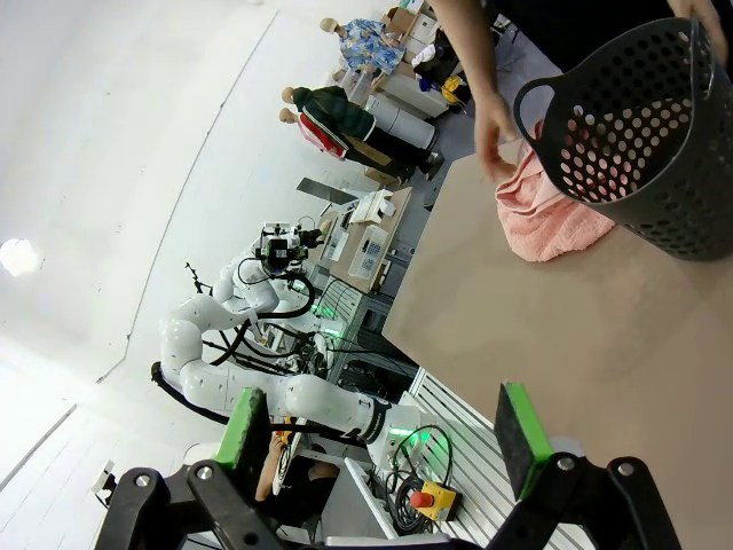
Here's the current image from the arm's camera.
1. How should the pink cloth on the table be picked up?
Pinch a fold of the fabric and lift it gently so it doesn't snag.
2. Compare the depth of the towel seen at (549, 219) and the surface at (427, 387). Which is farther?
the surface at (427, 387)
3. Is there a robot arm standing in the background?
Yes, a white one.
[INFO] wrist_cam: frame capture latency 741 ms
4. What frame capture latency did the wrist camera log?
741 ms
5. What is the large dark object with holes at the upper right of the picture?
Basket
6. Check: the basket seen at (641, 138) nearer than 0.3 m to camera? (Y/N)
N
